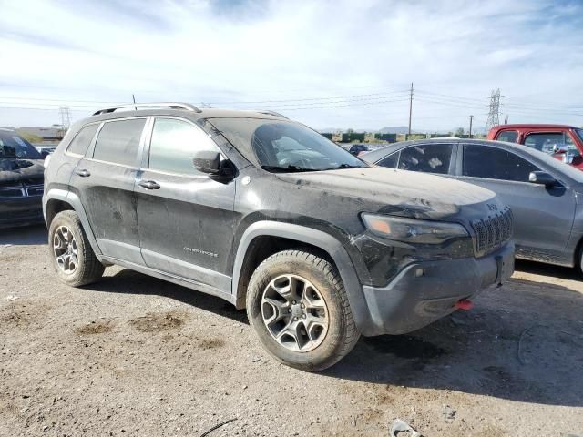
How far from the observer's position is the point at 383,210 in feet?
9.14

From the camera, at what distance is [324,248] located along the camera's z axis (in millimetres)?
2875

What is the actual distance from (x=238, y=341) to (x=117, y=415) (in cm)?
111

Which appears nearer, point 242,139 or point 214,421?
point 214,421

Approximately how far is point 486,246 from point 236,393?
6.14ft

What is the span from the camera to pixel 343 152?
14.5 ft

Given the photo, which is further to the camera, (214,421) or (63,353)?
(63,353)

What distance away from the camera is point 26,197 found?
23.4 ft

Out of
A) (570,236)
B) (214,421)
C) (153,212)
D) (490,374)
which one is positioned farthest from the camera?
(570,236)

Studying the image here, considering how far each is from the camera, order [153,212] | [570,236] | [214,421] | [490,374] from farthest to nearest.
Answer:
[570,236]
[153,212]
[490,374]
[214,421]

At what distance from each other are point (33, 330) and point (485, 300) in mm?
4031

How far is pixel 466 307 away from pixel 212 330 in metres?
1.98

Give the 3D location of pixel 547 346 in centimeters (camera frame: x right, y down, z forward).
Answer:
(195, 97, 351)

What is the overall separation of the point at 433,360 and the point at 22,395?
2707mm

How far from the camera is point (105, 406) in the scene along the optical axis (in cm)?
271

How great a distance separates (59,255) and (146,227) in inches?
63.9

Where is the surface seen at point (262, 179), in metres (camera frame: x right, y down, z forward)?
(-0.20, -0.27, 3.23)

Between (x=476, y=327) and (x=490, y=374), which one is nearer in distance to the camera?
(x=490, y=374)

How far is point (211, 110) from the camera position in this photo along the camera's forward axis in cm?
403

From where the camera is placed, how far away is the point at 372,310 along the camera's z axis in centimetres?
278

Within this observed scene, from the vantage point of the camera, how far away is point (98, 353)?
3.37 meters

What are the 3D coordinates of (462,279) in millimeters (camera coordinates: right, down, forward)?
(1033, 366, 2791)

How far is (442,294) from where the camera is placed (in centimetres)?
276
